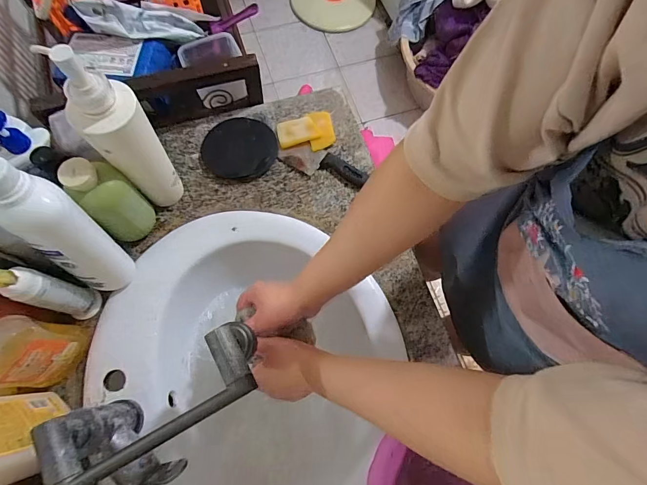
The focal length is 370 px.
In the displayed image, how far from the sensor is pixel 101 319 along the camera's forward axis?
51.8 centimetres

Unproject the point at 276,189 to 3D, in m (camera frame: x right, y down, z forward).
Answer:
(-0.078, -0.089, 0.616)

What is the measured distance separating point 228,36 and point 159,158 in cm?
29.5

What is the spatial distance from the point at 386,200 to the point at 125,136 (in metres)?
0.325

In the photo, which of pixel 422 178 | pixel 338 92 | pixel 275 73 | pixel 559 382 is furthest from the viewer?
pixel 275 73

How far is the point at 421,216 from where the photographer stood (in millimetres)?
366

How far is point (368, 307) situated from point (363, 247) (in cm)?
19.2

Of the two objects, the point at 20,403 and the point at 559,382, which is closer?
the point at 559,382

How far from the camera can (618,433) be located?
202 millimetres

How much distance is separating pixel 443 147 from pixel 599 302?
0.169 meters

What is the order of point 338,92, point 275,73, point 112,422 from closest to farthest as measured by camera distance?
point 112,422 < point 338,92 < point 275,73

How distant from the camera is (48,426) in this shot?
33.3cm

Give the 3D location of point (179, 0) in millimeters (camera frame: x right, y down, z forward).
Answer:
(-270, -454, 688)

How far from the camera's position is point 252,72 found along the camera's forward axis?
23.44 inches

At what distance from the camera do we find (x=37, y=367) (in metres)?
0.442

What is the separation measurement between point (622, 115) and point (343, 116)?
1.674 feet

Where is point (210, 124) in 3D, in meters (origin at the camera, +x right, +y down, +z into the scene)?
(-0.202, -0.209, 0.651)

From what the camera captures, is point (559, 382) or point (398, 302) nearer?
point (559, 382)

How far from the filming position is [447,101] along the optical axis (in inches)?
11.64

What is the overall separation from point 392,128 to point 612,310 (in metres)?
1.355

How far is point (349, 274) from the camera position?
0.420m

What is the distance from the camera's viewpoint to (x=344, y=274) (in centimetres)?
41.9

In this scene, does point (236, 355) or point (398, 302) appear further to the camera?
point (398, 302)
